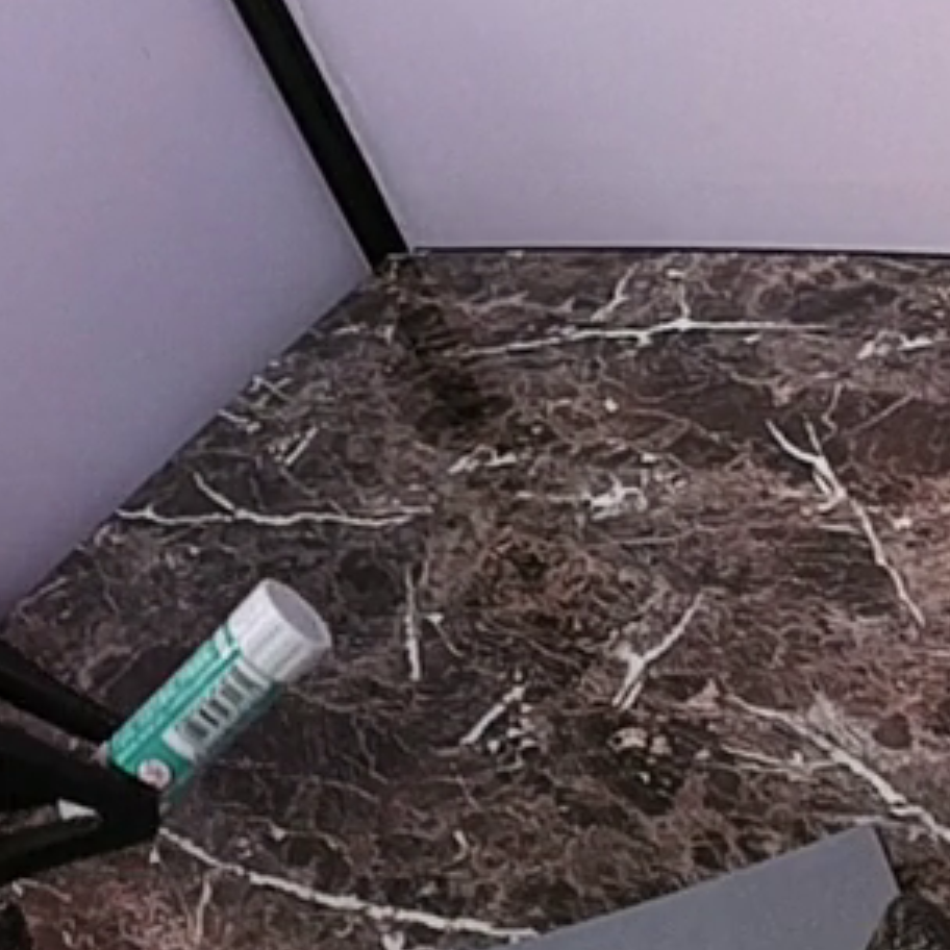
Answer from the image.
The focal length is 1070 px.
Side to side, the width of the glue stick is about 23 millimeters.
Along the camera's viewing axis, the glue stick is 251 millimeters out.
